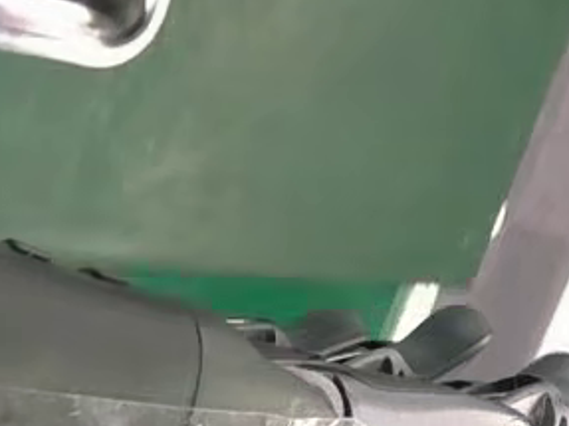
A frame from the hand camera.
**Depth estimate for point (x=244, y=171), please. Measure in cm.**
The camera is 44.1 centimeters from point (x=244, y=171).

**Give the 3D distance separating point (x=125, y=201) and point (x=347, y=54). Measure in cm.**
About 13.9 centimeters apart.

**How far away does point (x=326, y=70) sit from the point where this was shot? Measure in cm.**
Estimated at 44.7 centimeters.

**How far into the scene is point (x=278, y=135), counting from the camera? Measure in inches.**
The camera is 17.5 inches from point (x=278, y=135).

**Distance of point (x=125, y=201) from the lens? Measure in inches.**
That's 15.8 inches.

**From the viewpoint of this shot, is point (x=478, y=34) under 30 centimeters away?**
no

